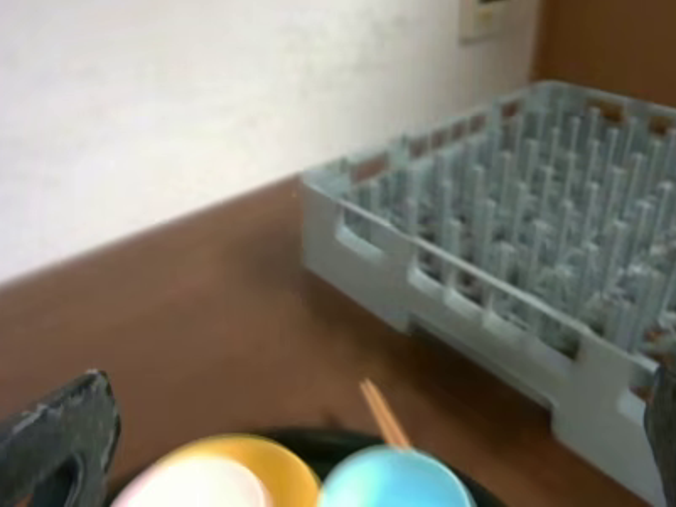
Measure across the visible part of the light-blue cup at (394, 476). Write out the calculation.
True span ≈ 6.9 cm
Edges: (327, 476), (457, 476)
Span in pixels = 457 - 327 = 130 px
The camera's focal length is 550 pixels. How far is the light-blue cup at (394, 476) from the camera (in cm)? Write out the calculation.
Depth = focal length * true span / span in pixels = 550 * 6.9 / 130 = 29.2 cm
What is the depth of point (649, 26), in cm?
95.9
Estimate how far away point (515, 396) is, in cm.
44.3
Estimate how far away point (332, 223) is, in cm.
53.3
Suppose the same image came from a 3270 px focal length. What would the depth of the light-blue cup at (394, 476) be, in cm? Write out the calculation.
Depth = focal length * true span / span in pixels = 3270 * 6.9 / 130 = 173.6 cm
